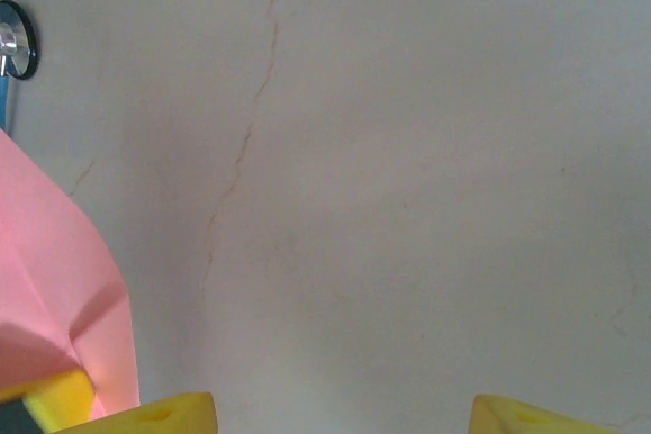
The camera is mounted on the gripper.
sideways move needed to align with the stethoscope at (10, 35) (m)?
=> Close to 0.206 m to the left.
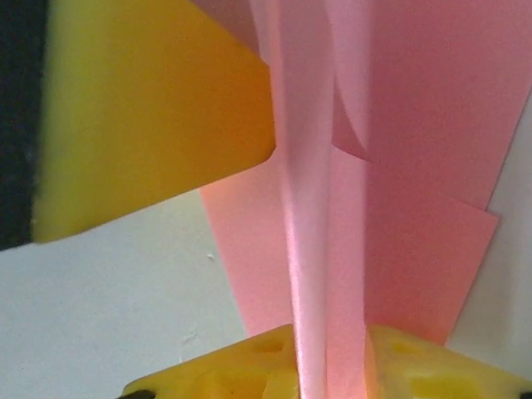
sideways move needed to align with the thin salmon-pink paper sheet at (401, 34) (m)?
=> Close to 0.013 m to the right.
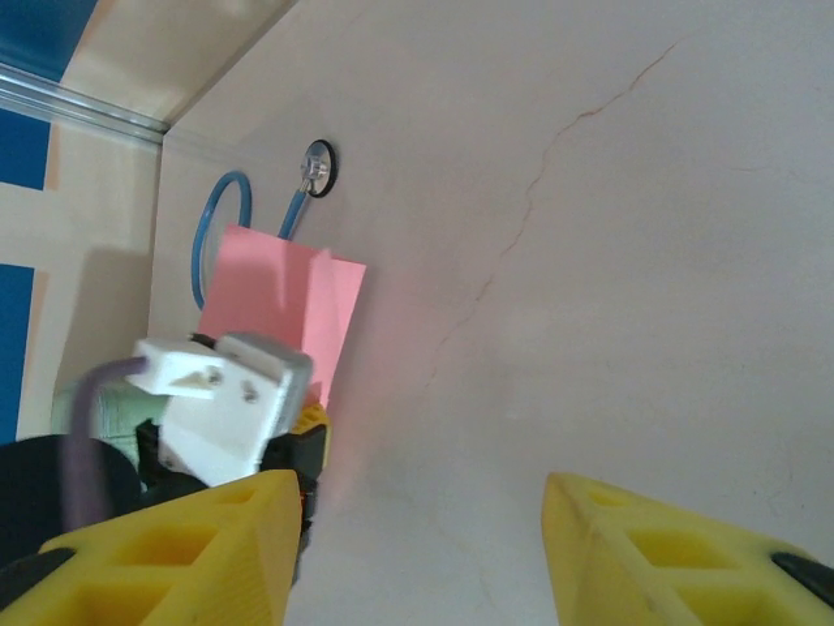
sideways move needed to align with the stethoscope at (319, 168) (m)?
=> Close to 0.080 m to the left.
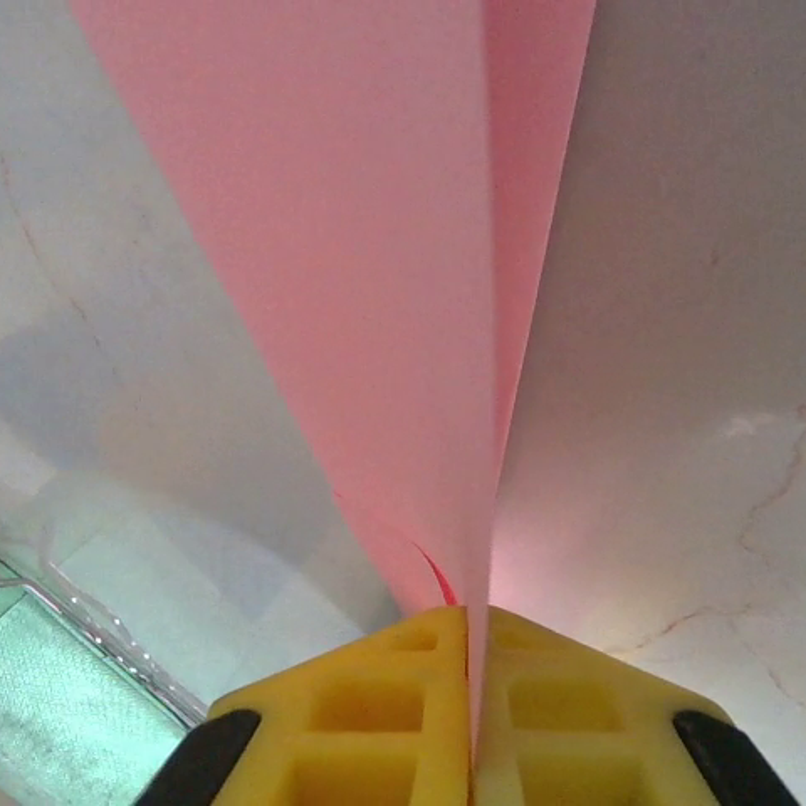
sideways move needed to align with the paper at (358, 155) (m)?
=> Close to 0.015 m to the left.
